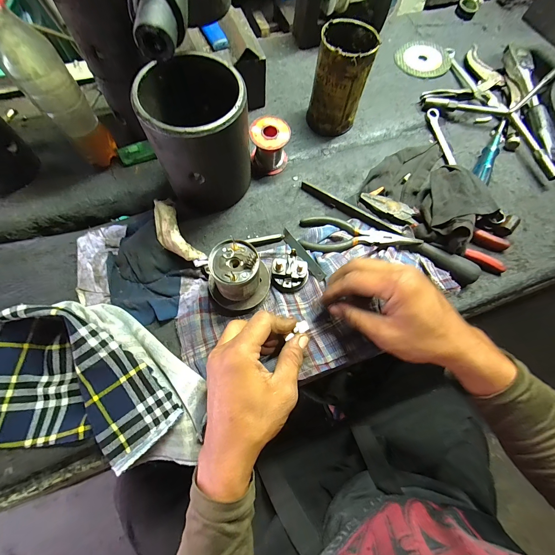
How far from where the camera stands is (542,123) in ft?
1.436

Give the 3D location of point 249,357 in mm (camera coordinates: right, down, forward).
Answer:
(-24, 69, 236)

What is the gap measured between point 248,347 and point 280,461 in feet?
1.136

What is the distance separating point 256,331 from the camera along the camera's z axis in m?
0.249

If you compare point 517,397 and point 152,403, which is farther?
point 152,403

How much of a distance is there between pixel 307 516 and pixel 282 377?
27.6 cm

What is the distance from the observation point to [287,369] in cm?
25.6

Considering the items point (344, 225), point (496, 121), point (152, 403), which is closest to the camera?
point (152, 403)

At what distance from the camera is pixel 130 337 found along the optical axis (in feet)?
0.968

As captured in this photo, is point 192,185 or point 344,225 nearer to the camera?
point 192,185

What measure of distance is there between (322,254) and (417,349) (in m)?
0.162

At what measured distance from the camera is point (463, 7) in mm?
579

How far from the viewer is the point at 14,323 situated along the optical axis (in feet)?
0.981

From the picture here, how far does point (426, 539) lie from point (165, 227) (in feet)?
1.452

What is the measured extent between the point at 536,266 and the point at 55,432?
59.7 cm

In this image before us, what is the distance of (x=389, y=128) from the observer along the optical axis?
0.449 meters

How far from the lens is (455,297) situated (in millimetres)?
346

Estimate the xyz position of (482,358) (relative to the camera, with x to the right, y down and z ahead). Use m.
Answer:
(0.174, 0.069, 0.233)

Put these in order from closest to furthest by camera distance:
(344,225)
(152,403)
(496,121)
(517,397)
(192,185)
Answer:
(517,397) < (152,403) < (192,185) < (344,225) < (496,121)

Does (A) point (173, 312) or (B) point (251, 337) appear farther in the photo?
(A) point (173, 312)

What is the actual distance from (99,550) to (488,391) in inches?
49.59

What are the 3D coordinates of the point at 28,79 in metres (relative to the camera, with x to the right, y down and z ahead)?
(-0.247, -0.196, 0.271)

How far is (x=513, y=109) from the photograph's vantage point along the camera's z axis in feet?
1.471
